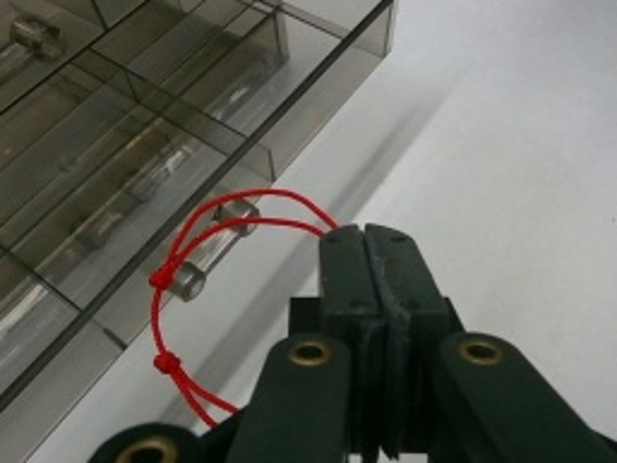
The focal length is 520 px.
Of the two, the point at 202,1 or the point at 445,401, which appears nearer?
the point at 445,401

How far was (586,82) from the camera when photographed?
0.788 feet

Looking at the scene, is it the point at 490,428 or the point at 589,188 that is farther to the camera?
the point at 589,188

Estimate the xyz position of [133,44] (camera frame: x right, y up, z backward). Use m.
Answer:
(-0.062, 0.066, -0.185)

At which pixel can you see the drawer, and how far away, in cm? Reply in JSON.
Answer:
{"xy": [109, 171], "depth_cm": 20.1}

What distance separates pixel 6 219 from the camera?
0.583ft

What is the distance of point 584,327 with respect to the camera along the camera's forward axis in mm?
181

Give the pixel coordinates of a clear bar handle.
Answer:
[212, 253]

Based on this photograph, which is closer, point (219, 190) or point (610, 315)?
point (219, 190)

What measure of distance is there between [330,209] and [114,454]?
164mm

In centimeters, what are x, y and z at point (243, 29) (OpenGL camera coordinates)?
(-2.8, 8.9, -23.0)

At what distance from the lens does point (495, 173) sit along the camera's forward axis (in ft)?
0.714

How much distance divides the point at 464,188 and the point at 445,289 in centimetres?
4.7

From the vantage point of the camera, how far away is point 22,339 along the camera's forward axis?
0.632 ft

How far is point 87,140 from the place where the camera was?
7.42 inches

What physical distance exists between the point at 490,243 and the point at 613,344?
0.054 metres

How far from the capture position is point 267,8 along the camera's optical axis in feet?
0.756

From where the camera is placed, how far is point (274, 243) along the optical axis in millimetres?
209

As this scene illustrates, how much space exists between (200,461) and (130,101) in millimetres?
167
